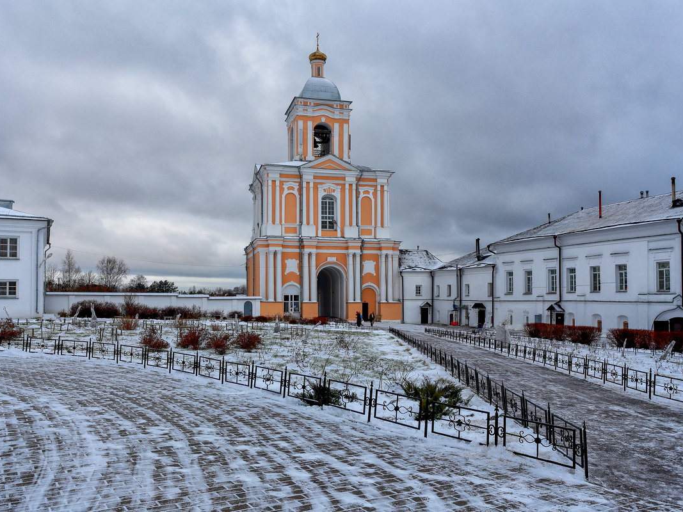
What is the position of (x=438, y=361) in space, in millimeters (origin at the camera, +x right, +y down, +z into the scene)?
(3110, 3408, 17294)

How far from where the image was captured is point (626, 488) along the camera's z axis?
6.94 m

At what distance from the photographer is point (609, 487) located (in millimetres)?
6953

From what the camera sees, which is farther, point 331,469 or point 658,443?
point 658,443

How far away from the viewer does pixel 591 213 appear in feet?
114

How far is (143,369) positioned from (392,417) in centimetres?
824

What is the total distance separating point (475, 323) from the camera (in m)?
41.7

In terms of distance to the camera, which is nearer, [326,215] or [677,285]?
[677,285]

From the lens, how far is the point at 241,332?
21.3m

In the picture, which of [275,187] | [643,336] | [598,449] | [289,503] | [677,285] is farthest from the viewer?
[275,187]

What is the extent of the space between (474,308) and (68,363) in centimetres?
3158

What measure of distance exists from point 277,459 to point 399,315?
1510 inches

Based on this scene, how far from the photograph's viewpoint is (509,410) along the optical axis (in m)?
11.1

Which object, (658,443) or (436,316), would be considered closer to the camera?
(658,443)

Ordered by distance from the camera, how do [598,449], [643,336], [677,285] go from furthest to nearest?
[677,285], [643,336], [598,449]

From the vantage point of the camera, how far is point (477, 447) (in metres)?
8.48

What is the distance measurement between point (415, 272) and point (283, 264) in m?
12.4

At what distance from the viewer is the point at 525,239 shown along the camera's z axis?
3548 centimetres

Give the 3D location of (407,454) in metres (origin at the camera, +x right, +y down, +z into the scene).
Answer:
(0.99, 2.98, 8.10)

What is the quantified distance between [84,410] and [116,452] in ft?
9.20

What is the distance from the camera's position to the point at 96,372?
46.9ft

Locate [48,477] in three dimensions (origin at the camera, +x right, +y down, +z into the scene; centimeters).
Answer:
(-361, 273, 659)

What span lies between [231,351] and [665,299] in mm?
21211
